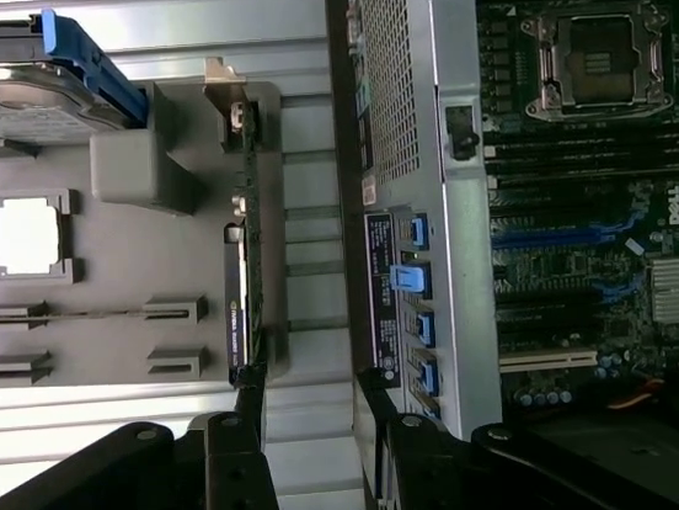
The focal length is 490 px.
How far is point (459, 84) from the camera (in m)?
0.174
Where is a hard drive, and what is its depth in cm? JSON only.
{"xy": [32, 79], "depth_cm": 19.3}
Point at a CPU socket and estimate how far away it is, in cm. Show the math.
Position in the image: (598, 53)
Endpoints: (539, 65), (660, 58)
Span in pixels = √((660 − 539)² + (65 − 58)²) = 121 px
Actual span ≈ 8.4 cm
Depth = focal length × actual span ÷ span in pixels = 490 × 8.4 ÷ 121 = 34.0 cm
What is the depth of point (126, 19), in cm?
33.7
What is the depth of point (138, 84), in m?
0.292
